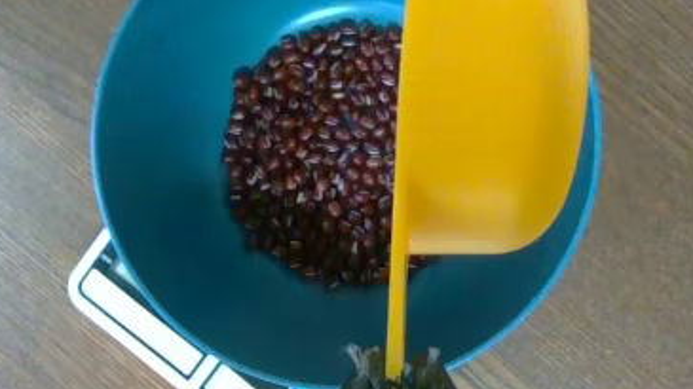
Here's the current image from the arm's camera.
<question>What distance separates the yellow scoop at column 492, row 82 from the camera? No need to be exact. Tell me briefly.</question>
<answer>Depth: 10 cm.</answer>
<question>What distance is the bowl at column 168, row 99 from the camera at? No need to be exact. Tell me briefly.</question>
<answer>Its depth is about 24 cm.</answer>
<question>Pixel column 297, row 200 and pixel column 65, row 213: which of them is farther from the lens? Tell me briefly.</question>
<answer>It's pixel column 65, row 213.</answer>
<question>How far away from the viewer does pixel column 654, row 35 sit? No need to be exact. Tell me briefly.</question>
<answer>Its depth is about 29 cm.</answer>
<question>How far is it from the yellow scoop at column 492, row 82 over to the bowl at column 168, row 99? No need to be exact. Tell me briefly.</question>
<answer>It's about 17 cm.</answer>
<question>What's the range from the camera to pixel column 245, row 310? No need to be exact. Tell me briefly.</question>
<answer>Somewhere near 23 cm.</answer>
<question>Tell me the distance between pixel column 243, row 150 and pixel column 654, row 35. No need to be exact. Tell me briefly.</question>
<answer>About 21 cm apart.</answer>
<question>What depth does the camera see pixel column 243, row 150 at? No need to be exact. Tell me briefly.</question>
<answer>It's roughly 27 cm from the lens.</answer>
